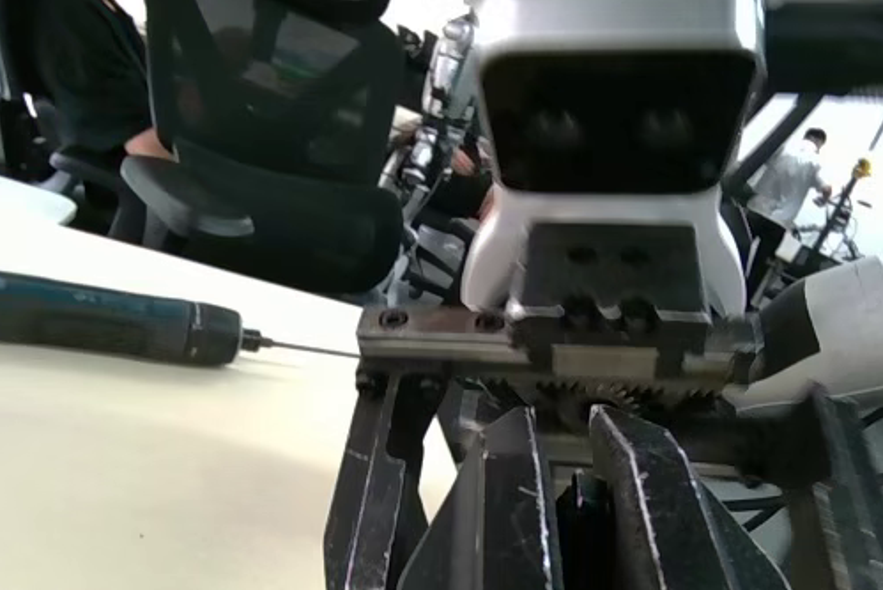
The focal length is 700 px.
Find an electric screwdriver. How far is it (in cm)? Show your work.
Location: (85, 310)
Edges: (142, 359), (151, 296)
Span in the image = √((151 − 142)² + (359 − 296)²) = 64 px
Actual span ≈ 4.0 cm
Depth = focal length × actual span ÷ span in the image = 700 × 4.0 ÷ 64 = 43.8 cm
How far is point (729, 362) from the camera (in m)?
0.120
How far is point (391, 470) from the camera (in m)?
0.109
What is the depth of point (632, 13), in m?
0.095
